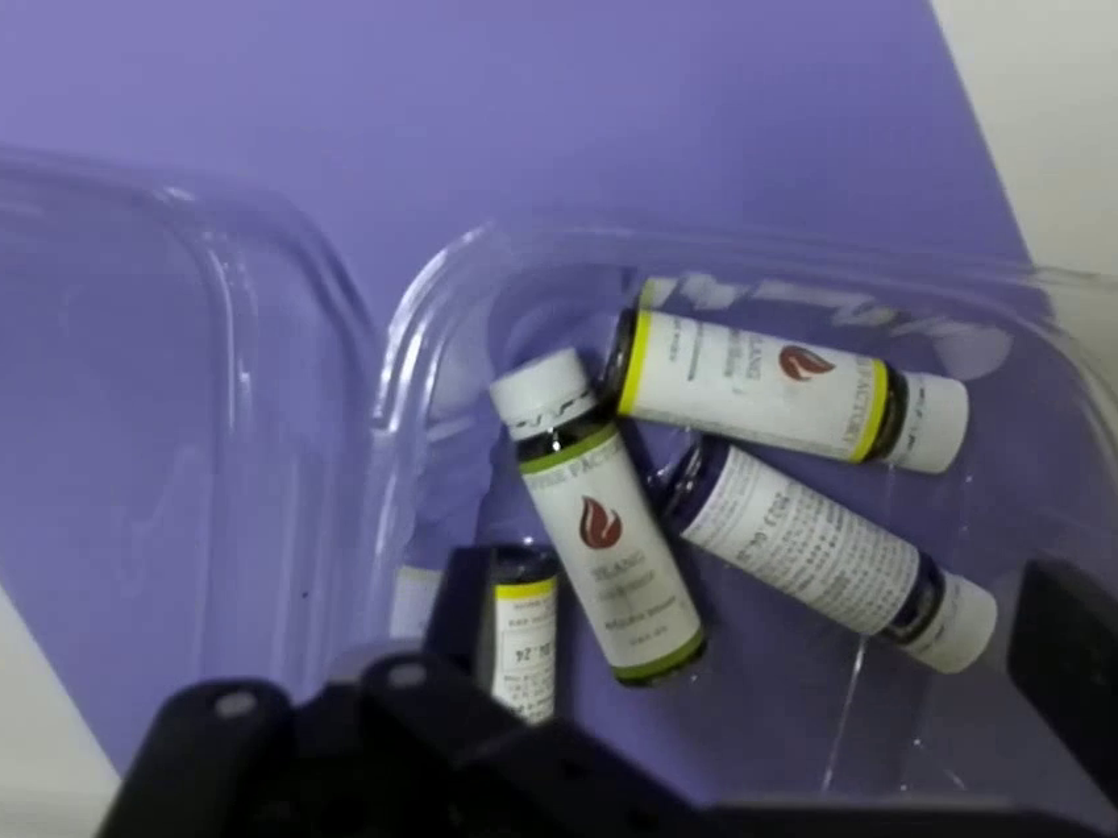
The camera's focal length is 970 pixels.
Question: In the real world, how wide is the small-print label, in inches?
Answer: About 0.9 in.

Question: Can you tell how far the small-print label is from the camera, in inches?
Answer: About 8.5 in.

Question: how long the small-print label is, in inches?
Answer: About 2.0 in.

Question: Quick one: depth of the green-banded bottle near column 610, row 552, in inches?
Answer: About 8.6 in.

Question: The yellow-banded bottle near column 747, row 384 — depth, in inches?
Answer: About 8.2 in.

